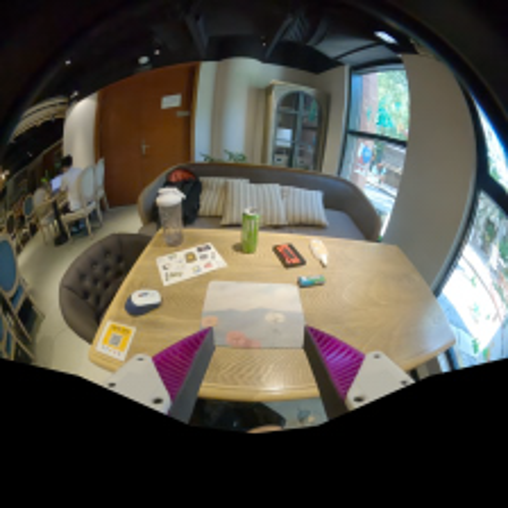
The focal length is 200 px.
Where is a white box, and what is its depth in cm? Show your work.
Location: (255, 311)
Endpoints: (202, 315), (302, 315)
Apparent size = 302 - 202 = 100 px
Physical size ~ 25.7 cm
Distance from the camera = focal length * physical size / apparent size = 200 * 25.7 / 100 = 51.4 cm
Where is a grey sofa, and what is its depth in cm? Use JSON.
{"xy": [266, 175], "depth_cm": 163.5}
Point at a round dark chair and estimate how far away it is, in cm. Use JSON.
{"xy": [96, 273], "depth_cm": 71.6}
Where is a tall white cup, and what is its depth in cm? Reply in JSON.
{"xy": [168, 214], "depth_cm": 63.2}
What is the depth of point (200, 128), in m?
2.500
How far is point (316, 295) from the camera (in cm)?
55.5
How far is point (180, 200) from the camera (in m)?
0.634
